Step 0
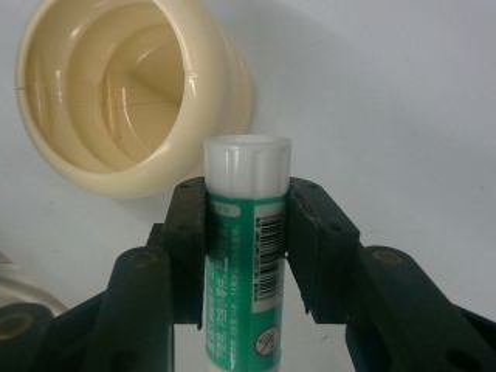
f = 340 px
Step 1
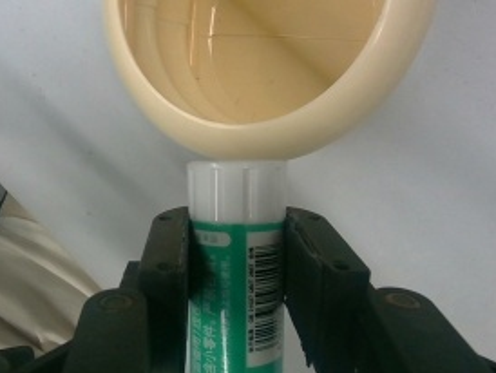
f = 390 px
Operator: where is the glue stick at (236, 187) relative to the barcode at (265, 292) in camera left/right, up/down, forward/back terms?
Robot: 7 mm to the left, 24 mm up and 2 mm back
